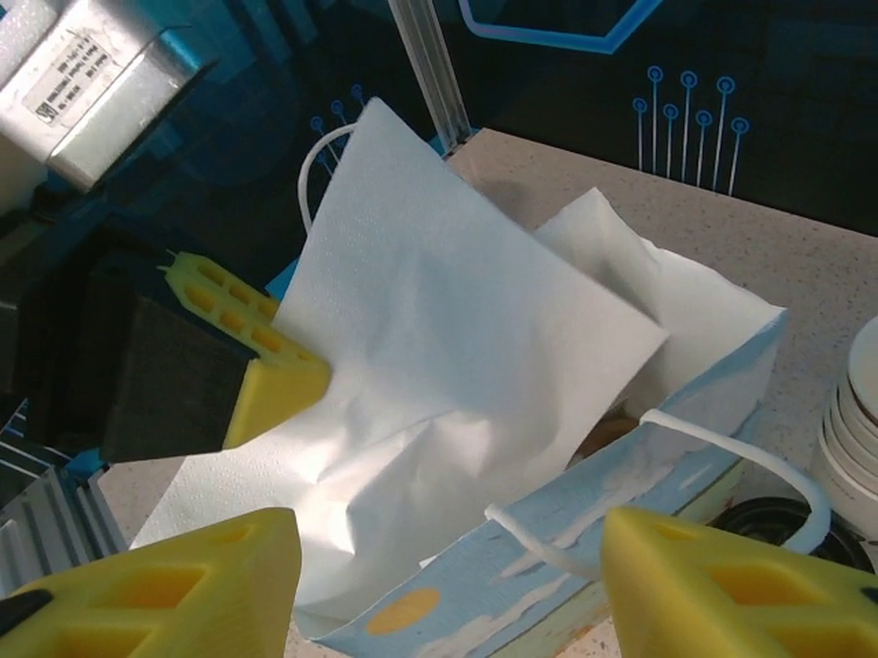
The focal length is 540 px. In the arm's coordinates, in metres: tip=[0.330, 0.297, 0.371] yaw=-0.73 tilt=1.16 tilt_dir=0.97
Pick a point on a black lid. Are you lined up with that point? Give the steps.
Black lid: pixel (766, 520)
Where the gripper would land if lowered vertically: below the image
Gap right in the image ~ 0.125 m
Gap up in the image ~ 0.094 m
Image right, in the arm's axes = (cos(yaw), sin(yaw)) = (cos(-0.73), sin(-0.73)) = (0.745, -0.667)
Image up, in the arm's axes = (-sin(yaw), cos(yaw)) = (0.667, 0.745)
Move = gap right * image right + gap up * image up = 0.125 * (0.745, -0.667) + 0.094 * (0.667, 0.745) = (0.156, -0.013) m
Goal = tip + move = (0.330, 0.297) + (0.156, -0.013) = (0.486, 0.284) m
Length of the move = sqrt(0.156**2 + (-0.013)**2) = 0.157 m
Lined up (within 0.02 m)? 0.157 >= 0.02, so no
